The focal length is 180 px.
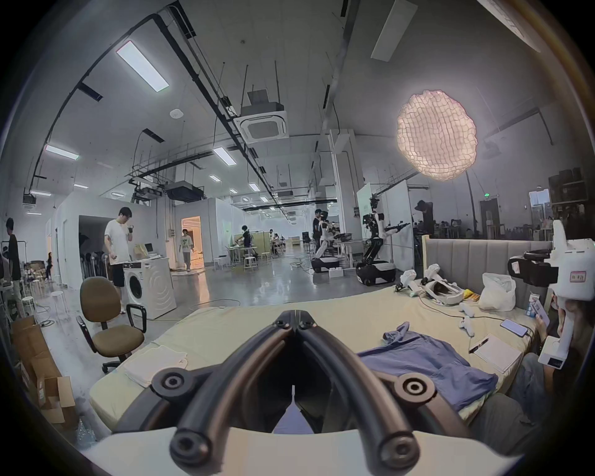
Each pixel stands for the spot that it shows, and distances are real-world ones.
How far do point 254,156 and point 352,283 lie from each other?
7089mm

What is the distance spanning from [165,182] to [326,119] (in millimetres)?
6533

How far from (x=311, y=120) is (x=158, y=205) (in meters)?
7.042

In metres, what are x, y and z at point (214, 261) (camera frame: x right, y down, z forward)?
(-3.267, 0.875, 6.325)

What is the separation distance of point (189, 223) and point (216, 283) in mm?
4311

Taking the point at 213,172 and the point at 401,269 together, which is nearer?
the point at 401,269

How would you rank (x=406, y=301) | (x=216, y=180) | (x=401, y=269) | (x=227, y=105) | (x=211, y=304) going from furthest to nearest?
(x=216, y=180)
(x=227, y=105)
(x=401, y=269)
(x=211, y=304)
(x=406, y=301)

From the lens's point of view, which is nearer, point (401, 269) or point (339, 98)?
point (401, 269)

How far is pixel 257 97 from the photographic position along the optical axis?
3942mm

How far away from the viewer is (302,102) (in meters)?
4.482

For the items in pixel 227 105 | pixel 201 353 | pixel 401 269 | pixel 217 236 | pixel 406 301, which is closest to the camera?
pixel 201 353

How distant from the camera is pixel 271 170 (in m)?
8.092

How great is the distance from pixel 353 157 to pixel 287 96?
11.109 ft

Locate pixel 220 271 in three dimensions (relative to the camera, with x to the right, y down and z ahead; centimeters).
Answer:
(-265.2, 112.1, 559.5)

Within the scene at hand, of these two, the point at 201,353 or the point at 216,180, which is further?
the point at 216,180

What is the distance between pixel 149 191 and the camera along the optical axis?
5.172 m

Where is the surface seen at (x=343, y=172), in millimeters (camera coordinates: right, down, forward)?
(1711, -2488, 6200)

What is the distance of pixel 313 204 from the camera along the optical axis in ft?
25.316

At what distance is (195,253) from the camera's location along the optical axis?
22.199ft

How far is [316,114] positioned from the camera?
16.696ft

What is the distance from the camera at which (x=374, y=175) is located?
7.197 metres

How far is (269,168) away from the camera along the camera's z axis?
804.6 cm

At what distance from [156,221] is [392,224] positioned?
8339 millimetres
